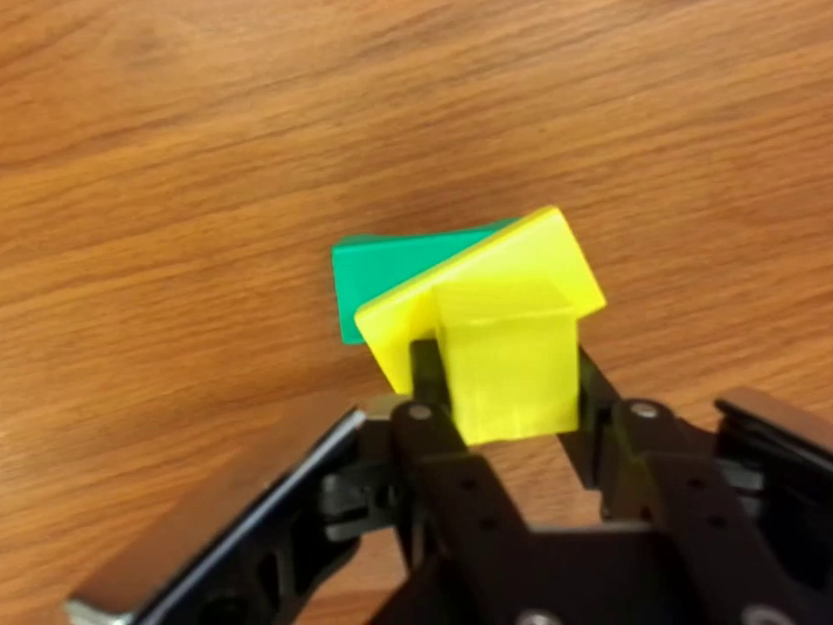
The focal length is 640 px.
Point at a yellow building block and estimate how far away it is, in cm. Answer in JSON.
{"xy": [510, 369], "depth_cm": 14.3}
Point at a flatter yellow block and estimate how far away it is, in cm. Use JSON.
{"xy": [527, 255], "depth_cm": 16.2}
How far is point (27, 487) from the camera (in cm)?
23.5
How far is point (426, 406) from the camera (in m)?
0.13
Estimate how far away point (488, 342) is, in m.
0.14
